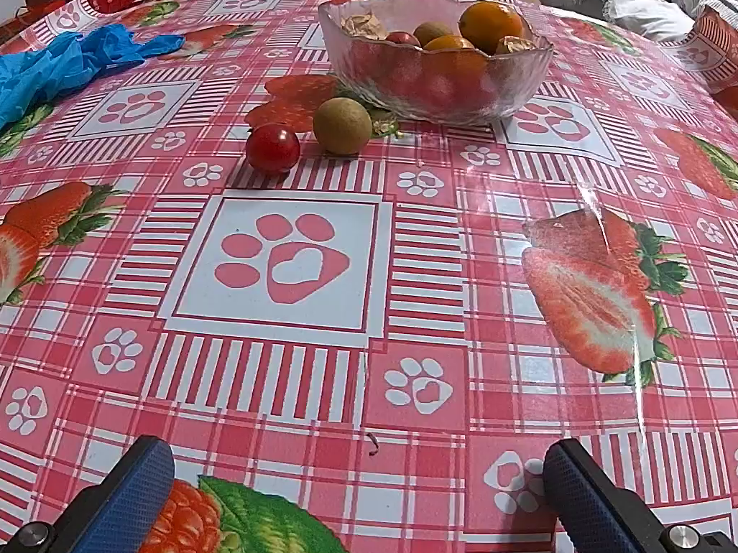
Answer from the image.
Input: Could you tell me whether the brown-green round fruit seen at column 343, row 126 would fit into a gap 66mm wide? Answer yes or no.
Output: yes
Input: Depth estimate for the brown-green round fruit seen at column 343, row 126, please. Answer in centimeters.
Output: approximately 17.8cm
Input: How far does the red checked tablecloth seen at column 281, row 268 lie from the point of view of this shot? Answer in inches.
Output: approximately 6.0in
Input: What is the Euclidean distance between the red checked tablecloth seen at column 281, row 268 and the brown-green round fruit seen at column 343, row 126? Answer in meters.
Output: approximately 0.072m
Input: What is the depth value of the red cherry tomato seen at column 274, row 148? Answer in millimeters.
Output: approximately 172mm
